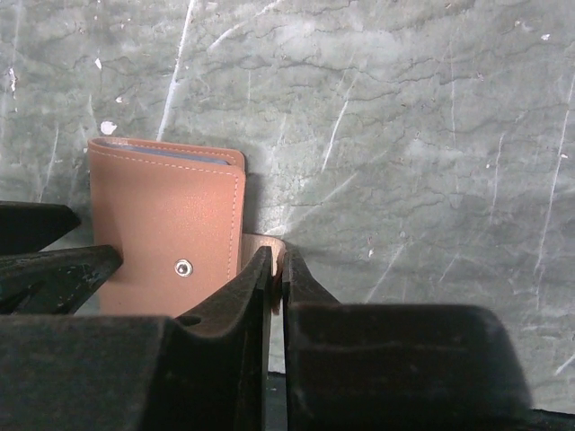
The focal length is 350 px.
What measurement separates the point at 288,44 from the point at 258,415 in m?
0.133

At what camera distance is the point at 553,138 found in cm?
14.0

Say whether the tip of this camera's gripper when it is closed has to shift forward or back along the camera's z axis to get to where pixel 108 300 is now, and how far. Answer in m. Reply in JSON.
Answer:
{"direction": "forward", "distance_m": 0.032}

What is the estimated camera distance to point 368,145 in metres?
0.152

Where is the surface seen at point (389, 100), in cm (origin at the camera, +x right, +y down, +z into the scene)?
(3.9, -4.7, 14.5)

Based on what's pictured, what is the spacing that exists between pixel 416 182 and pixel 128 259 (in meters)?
0.139

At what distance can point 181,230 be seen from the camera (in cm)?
16.0

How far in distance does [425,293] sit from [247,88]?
126mm

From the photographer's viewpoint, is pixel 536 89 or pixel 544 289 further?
pixel 544 289

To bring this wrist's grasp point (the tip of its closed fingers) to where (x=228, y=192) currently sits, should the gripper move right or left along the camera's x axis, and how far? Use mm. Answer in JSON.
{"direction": "left", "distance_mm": 25}

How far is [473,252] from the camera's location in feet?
0.525

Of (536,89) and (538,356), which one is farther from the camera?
(538,356)

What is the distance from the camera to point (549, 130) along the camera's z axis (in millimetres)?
139

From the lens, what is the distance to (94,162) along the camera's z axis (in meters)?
0.160

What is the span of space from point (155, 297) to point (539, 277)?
0.592ft

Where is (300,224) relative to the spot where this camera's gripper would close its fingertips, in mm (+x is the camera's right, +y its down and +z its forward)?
(6, -12, 20)

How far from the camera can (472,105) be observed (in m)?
0.141

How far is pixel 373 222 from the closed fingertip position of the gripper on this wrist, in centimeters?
4.4

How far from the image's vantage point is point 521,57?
0.133 meters

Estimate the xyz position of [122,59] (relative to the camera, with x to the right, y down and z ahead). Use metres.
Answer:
(-0.078, -0.069, 0.158)

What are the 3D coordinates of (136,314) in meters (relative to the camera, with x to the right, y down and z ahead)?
(-0.081, 0.052, 0.179)

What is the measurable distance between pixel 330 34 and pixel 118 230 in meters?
0.129

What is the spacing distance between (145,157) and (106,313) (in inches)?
3.55

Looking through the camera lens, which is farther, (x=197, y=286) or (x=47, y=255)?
(x=197, y=286)

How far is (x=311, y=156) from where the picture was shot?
0.520ft
